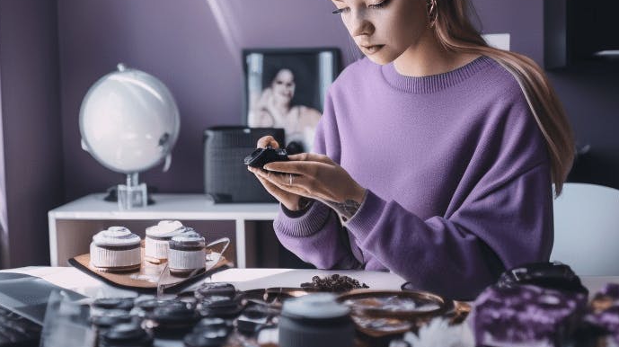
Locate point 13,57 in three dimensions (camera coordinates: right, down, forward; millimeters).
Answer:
(-985, -385, 2826)

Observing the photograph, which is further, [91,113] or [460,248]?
[91,113]

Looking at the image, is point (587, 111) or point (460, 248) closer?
point (460, 248)

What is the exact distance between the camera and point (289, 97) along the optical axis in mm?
3192

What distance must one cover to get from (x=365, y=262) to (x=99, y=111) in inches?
48.8

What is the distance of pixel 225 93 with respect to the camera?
3.27 meters

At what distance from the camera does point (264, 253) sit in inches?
118

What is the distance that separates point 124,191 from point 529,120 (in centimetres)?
163

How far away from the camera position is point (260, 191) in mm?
2852

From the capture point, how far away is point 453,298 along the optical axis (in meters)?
1.50

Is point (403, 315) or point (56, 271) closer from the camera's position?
point (403, 315)

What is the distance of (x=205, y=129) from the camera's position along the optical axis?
3.26 m

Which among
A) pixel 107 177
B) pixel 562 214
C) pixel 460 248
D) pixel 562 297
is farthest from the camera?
pixel 107 177

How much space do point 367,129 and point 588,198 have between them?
0.52m

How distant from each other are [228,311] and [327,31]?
2138mm

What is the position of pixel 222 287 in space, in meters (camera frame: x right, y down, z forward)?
(-0.14, 0.18, 1.34)

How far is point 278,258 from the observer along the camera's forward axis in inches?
118

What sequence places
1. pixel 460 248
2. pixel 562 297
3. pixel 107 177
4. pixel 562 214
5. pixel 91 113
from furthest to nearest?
pixel 107 177 → pixel 91 113 → pixel 562 214 → pixel 460 248 → pixel 562 297

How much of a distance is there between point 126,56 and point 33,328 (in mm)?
2314

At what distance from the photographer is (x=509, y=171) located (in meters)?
1.59

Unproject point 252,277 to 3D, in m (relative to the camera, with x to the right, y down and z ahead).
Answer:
(-0.11, 0.19, 1.58)

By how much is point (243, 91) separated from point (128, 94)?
59cm

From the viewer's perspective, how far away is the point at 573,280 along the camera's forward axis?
4.00 feet
